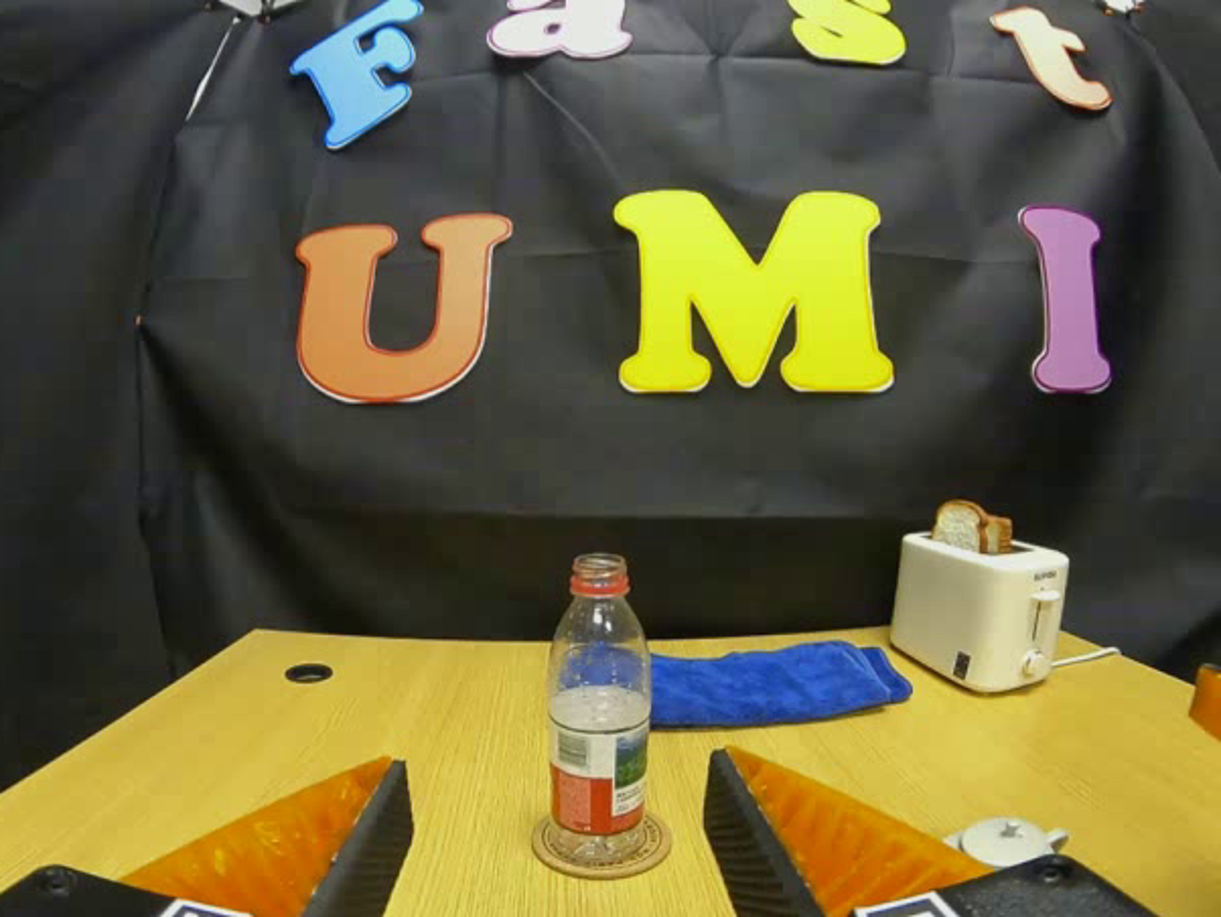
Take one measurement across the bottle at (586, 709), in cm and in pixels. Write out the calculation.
Actual span: about 5.3 cm
Opposite edges: (548, 709), (650, 709)
Span in pixels = 650 - 548 = 102 px
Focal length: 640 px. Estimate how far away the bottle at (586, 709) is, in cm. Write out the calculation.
Distance from the camera = focal length * actual span / span in pixels = 640 * 5.3 / 102 = 33.3 cm
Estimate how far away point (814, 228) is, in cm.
69.3
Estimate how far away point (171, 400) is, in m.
0.763
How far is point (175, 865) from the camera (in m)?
0.081
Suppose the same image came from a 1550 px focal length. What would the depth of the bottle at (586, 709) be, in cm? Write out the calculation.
Distance from the camera = focal length * actual span / span in pixels = 1550 * 5.3 / 102 = 80.5 cm
